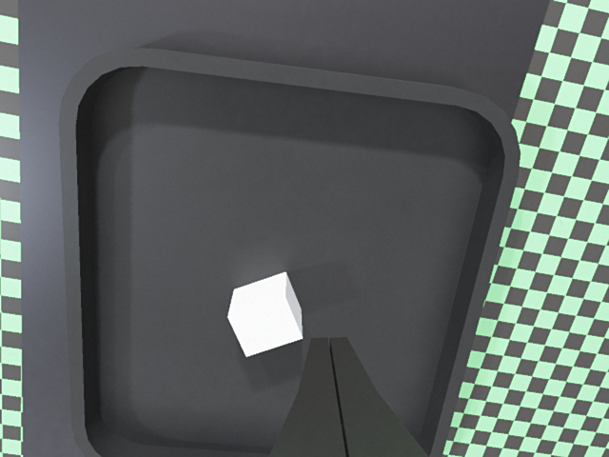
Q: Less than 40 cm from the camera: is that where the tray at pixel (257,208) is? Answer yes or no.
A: yes
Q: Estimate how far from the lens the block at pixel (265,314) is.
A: approx. 25.1 cm
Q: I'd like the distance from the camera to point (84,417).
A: approx. 28.2 cm
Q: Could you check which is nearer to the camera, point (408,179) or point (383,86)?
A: point (383,86)
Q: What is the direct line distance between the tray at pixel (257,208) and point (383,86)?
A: approx. 9.1 cm
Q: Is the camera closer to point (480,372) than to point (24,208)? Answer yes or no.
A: no
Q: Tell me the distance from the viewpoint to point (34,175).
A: approx. 25.8 cm
